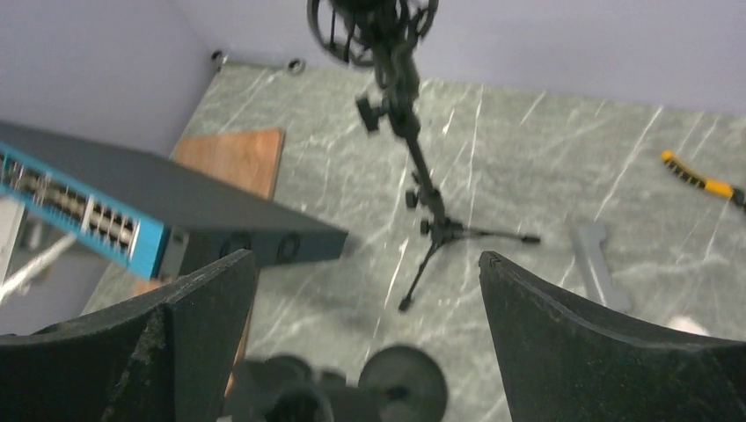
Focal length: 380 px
<question>Report the distance the stand located at x=397, y=78 lies ahead of the fingertips along the gripper's heading.</question>
<answer>5.8 inches</answer>
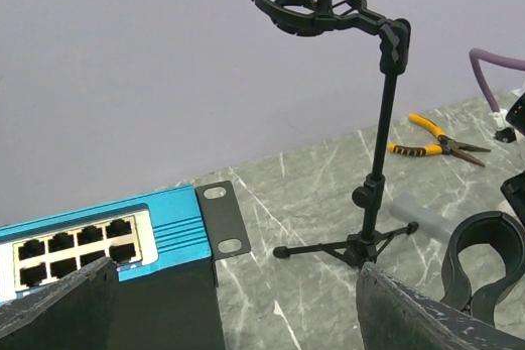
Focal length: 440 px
<question>Report the distance the stand located at x=361, y=250 lies ahead of the fingertips along the gripper's heading.</question>
<answer>8.4 inches</answer>
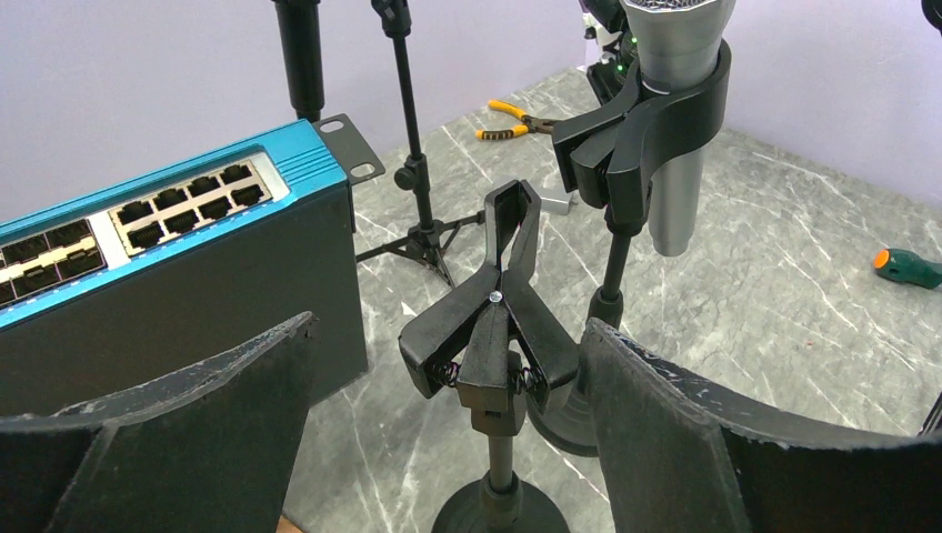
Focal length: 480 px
<question>Report the distance the grey microphone lies ahead of the fingertips along the gripper's heading.</question>
<answer>4.8 inches</answer>
